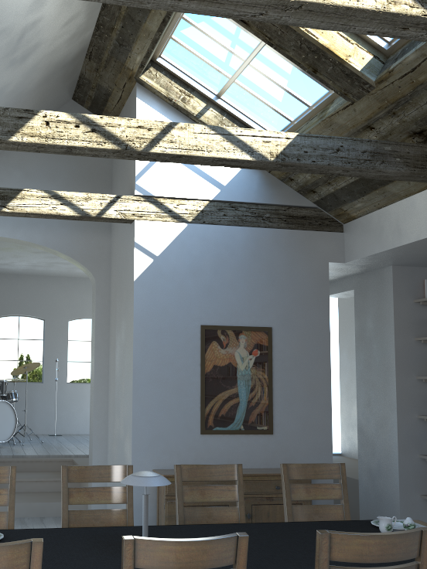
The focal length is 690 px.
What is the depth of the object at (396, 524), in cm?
390.3
